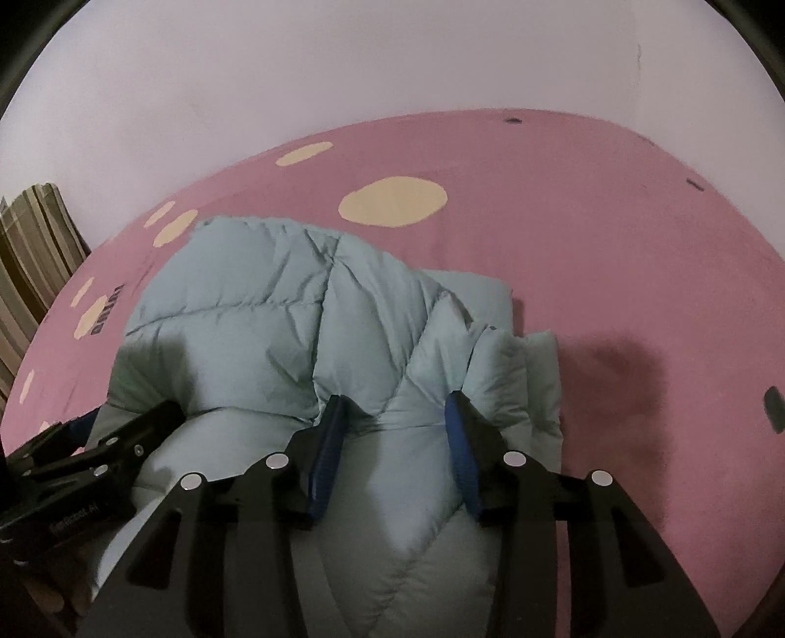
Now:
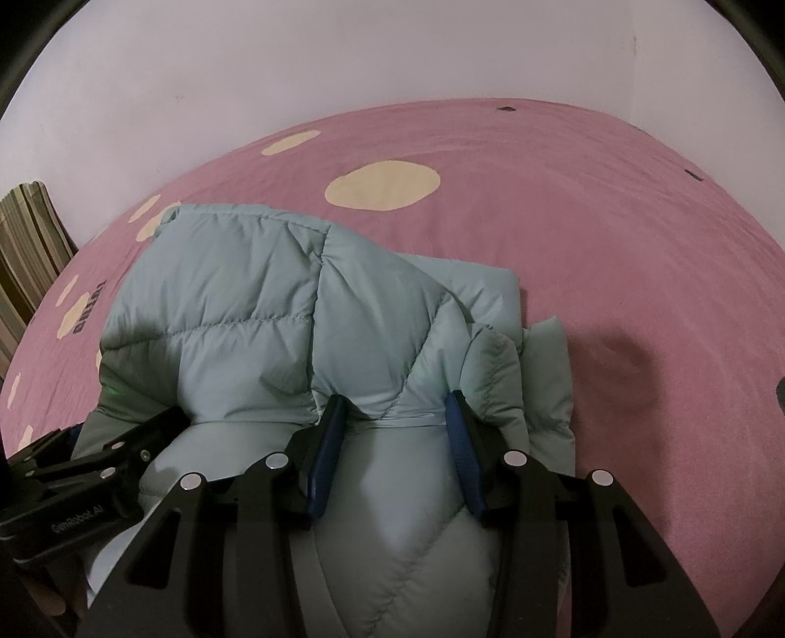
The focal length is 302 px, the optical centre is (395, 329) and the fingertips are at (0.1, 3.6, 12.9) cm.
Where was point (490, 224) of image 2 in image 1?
[493, 241]
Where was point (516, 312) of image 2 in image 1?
[509, 321]
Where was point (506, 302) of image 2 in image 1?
[500, 309]
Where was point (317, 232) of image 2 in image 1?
[331, 238]
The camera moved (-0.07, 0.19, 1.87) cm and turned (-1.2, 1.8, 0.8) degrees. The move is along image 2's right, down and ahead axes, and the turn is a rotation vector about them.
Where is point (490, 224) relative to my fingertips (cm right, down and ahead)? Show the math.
Same point in image 1: (493, 241)
Lens distortion: too large to triangulate
Estimated depth ≈ 18.9 cm
Right of the camera ≈ 6.4 cm
Down from the camera ≈ -7.1 cm
From the fingertips = (right, down, depth) − fingertips = (6.4, -7.1, 18.9) − (0.1, 3.6, 12.9) = (6.3, -10.7, 6.0) cm
Between the fingers? no
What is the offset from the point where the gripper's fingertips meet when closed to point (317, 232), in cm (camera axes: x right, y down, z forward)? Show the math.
Same point in image 1: (331, 238)
Lens distortion: too large to triangulate
Estimated depth ≈ 11.8 cm
Right of the camera ≈ -3.3 cm
Down from the camera ≈ -4.0 cm
From the fingertips = (right, down, depth) − fingertips = (-3.3, -4.0, 11.8) − (0.1, 3.6, 12.9) = (-3.4, -7.6, -1.1) cm
Between the fingers? no
